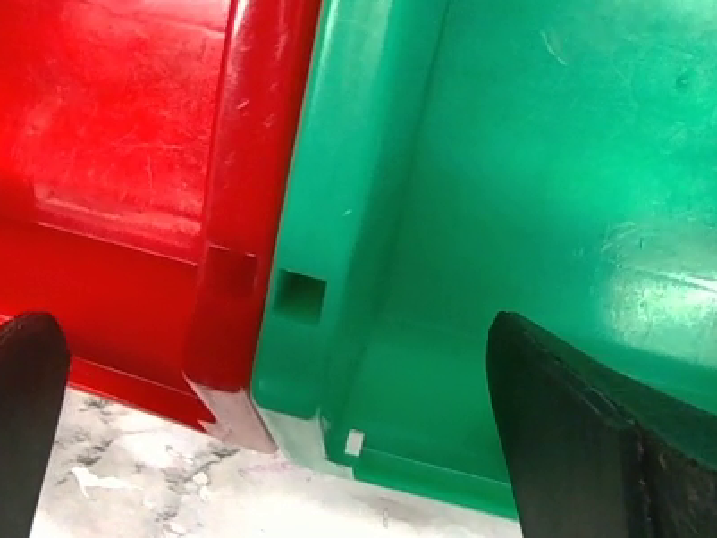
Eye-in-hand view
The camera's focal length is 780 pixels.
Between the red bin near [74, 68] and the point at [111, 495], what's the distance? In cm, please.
11.7

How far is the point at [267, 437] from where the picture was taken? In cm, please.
13.4

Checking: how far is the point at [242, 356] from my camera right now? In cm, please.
11.8

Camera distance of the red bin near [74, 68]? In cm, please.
17.8

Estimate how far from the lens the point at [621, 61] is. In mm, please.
158

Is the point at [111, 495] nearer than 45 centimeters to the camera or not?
Yes.

